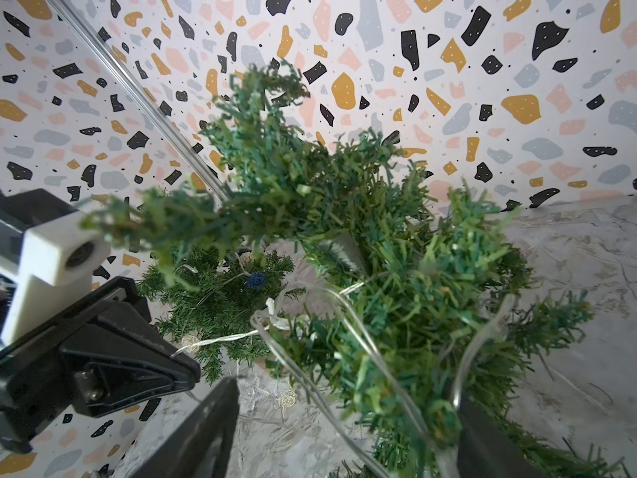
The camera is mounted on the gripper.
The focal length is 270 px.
I need to know which of pixel (399, 31) and pixel (417, 125) is farther from the camera. Answer: Pixel (417, 125).
From this vantage point, how far off is pixel (426, 27)? Roughly is fine. Don't use digits. Answer: Forty-two centimetres.
Tell me the distance between pixel (190, 296) and pixel (399, 31). Roughly is fine. Don't use digits. Answer: Fifty-three centimetres.
What's the distance from my viewpoint to pixel (27, 283)? Roughly is fine. Don't use digits. Answer: Sixteen centimetres.
Is it pixel (190, 296) or pixel (219, 81) that's farther from the camera? Answer: Pixel (219, 81).
Depth reading at pixel (394, 138)? Roughly is fine. Don't use digits. Answer: Fifty-six centimetres.
Distance between pixel (417, 125) and pixel (219, 81) please
Roughly is fine. Don't use digits. Answer: Forty-nine centimetres.
